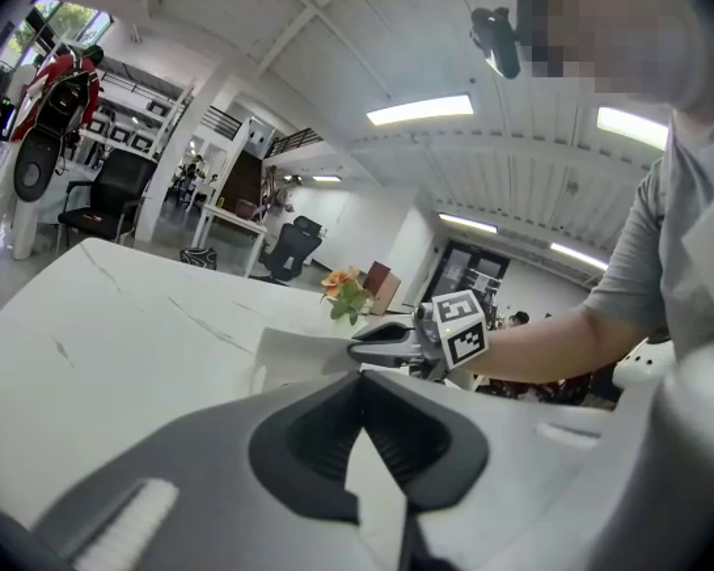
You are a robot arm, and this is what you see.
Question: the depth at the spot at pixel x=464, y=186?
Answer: Roughly 3.01 meters

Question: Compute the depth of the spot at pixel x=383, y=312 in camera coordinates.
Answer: Roughly 4.19 meters

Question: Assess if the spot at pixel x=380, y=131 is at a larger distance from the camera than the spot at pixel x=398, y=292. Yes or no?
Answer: No

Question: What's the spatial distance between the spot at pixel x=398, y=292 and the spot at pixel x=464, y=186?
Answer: Roughly 2.70 meters

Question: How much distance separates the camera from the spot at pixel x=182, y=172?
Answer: Roughly 4.08 meters

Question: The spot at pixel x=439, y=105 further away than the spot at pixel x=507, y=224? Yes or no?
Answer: No

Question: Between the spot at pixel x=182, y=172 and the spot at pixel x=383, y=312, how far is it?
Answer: Roughly 6.80 meters

